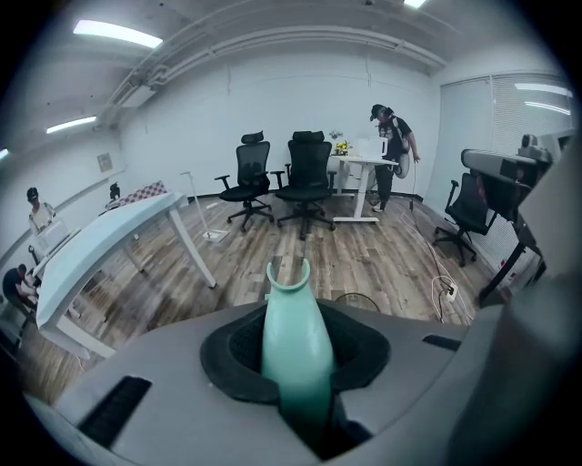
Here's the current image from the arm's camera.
Checking point <399, 245> against point <252, 175>, the one with less depth is point <399, 245>.
The scene depth at point <323, 275> is 1.03 metres.
Looking through the camera, point <337, 205> is about 2.08 metres away.
Point <217, 130> has a depth from the camera of 2.13 metres.
The distance from the camera to point <313, 164> comes out to 1.54 metres.
Point <186, 136> sits 2.17 metres from the camera.
As the crow flies, point <313, 164> to point <337, 205> is 0.82 metres.
